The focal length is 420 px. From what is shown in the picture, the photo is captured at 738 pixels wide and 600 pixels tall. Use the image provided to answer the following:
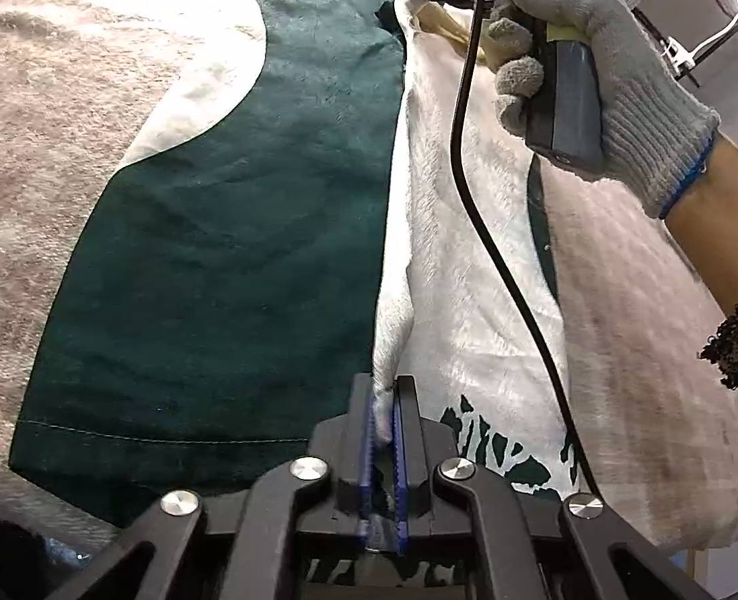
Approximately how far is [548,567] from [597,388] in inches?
6.69

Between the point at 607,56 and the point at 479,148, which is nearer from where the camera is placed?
the point at 607,56

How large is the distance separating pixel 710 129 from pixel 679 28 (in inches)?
62.00

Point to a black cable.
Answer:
(485, 234)

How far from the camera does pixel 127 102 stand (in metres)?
0.142

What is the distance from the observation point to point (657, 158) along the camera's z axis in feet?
0.483

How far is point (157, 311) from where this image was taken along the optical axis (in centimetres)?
11.3

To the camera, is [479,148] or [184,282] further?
[479,148]

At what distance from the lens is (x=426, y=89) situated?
8.92 inches

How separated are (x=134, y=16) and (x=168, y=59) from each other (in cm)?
5.4

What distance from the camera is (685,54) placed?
2.409ft

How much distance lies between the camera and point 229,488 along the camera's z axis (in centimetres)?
10.0

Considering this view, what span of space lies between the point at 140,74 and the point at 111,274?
0.109 metres

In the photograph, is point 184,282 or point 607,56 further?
point 607,56

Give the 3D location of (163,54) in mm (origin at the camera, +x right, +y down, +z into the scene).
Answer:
(-104, -122, 163)

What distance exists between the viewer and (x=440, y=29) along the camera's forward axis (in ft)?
0.922

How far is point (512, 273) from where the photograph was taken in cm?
19.8

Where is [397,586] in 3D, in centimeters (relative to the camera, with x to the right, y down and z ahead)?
(0.8, 8.9, 10.6)
